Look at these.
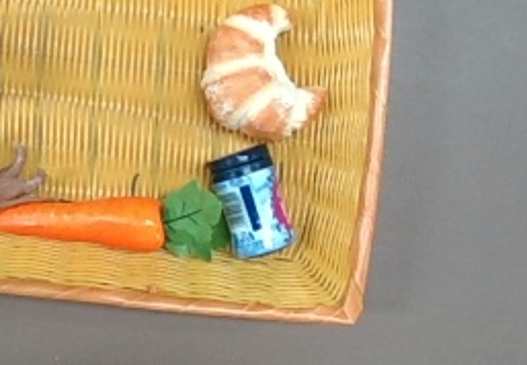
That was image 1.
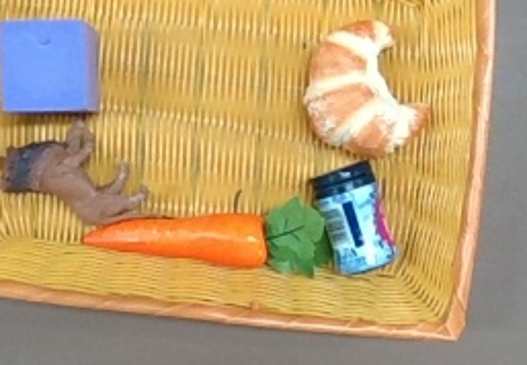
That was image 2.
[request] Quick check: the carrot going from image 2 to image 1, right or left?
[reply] left
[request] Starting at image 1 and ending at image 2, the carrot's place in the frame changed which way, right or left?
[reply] right
